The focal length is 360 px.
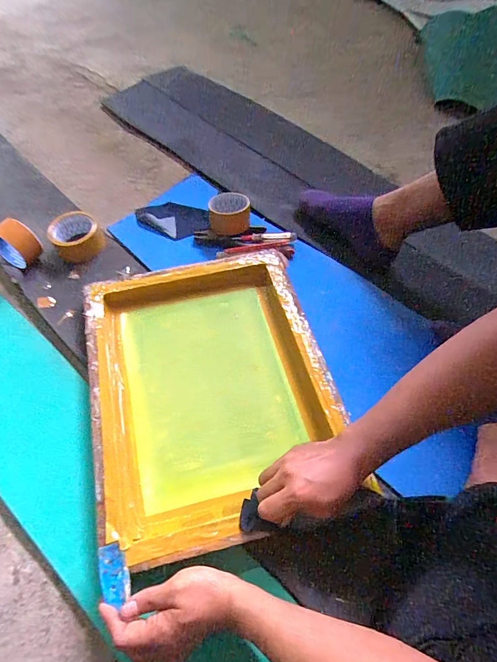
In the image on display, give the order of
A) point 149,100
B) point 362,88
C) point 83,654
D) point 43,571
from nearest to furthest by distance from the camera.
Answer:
point 83,654, point 43,571, point 362,88, point 149,100

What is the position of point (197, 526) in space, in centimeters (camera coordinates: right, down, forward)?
(-6.5, 24.8, 43.2)

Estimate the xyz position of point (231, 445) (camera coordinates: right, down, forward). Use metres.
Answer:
(-0.026, 0.170, 0.514)

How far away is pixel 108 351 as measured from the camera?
564mm

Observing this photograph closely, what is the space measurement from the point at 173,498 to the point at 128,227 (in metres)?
0.521

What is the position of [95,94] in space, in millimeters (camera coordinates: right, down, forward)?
(-420, -642, 1001)

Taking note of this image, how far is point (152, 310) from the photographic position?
2.069 feet

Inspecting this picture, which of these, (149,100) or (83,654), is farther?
(149,100)

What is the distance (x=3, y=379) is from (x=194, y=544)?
0.411m

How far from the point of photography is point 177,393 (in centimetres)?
55.6

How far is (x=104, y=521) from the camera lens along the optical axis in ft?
1.389

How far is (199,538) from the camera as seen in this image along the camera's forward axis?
1.380 feet

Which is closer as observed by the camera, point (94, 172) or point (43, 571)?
point (43, 571)

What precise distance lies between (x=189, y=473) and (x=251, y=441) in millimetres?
100

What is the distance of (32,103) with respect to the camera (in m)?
0.985

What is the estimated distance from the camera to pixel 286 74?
623mm

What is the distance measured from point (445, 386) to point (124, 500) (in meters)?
0.422

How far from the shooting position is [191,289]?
65.0 cm

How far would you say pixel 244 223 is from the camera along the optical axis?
712mm

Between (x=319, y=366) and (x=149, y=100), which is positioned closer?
(x=319, y=366)

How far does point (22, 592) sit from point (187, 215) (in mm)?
663

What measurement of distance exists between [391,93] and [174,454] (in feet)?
1.971

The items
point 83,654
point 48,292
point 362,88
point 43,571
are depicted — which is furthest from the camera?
point 48,292
